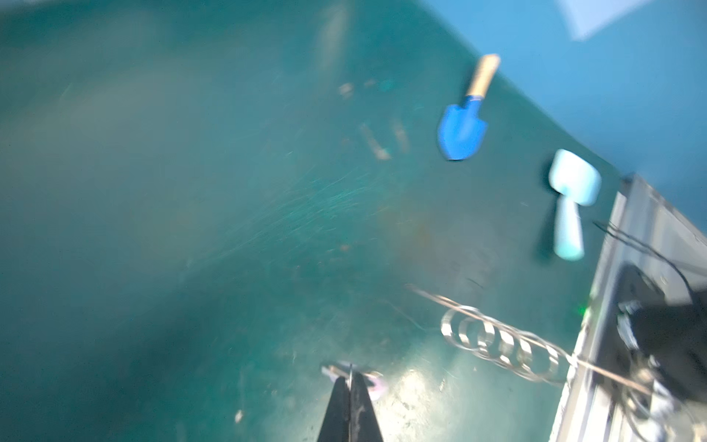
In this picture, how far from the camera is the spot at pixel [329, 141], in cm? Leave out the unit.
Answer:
31.1
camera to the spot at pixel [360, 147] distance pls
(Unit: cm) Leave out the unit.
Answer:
32.0
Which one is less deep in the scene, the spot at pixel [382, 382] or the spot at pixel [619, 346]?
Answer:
spot at pixel [382, 382]
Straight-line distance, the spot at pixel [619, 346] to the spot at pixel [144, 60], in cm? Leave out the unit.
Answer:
65.9
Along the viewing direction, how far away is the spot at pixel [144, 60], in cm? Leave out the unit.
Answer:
28.5
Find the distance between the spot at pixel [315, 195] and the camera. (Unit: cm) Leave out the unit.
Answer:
28.1
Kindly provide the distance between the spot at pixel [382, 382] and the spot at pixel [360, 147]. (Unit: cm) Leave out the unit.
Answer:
25.4
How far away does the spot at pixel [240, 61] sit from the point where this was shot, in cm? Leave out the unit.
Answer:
31.8
